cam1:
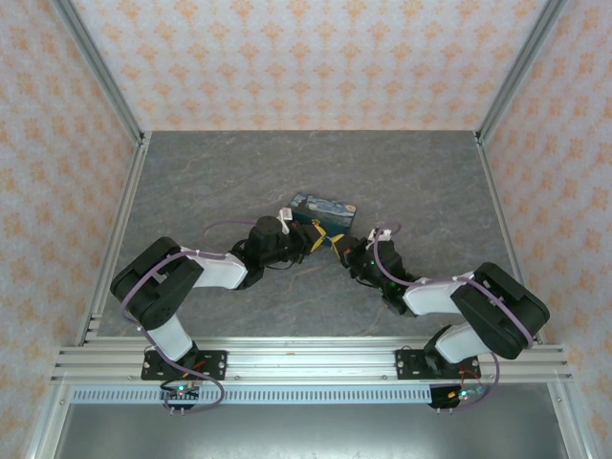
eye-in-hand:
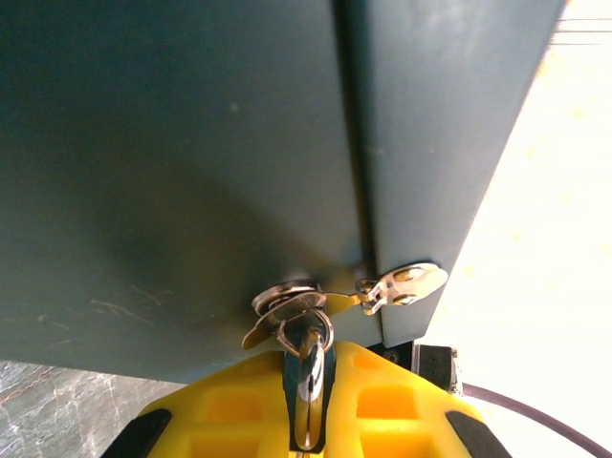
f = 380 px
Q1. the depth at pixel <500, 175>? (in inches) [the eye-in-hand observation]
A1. ~24.6 in

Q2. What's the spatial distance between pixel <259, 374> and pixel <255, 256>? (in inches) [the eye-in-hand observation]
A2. ~1.0 in

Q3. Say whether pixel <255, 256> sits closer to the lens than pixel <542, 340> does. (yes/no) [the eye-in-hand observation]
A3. yes

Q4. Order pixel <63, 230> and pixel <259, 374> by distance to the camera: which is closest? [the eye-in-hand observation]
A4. pixel <63, 230>

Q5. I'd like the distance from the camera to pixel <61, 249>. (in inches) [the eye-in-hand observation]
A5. ~2.2 in

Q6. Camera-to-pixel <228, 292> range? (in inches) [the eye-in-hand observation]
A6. ~3.1 in

